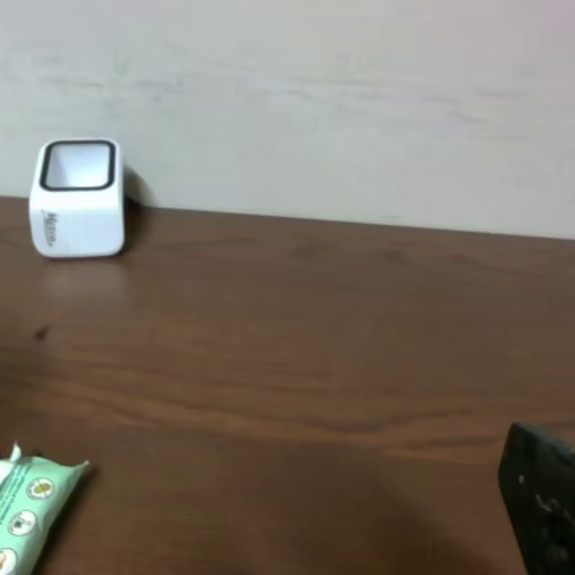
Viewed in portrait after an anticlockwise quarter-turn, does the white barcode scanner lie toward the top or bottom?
bottom
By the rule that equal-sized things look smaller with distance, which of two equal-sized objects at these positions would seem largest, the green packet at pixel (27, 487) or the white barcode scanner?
the green packet
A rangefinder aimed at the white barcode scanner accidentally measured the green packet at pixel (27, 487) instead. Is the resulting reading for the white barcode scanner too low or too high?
too low
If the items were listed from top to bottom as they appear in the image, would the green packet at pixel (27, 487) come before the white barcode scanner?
no
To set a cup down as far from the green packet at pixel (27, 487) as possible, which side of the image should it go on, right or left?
right
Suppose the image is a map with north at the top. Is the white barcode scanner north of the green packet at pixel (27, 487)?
yes
